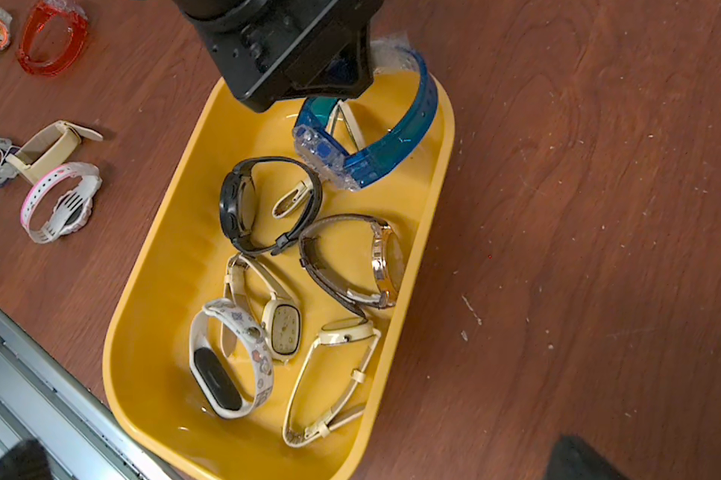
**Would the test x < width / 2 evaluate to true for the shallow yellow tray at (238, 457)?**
yes

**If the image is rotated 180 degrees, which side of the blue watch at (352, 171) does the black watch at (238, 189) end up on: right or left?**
right

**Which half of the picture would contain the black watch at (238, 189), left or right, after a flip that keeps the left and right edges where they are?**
left

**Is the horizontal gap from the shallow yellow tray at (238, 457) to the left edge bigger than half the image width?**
no

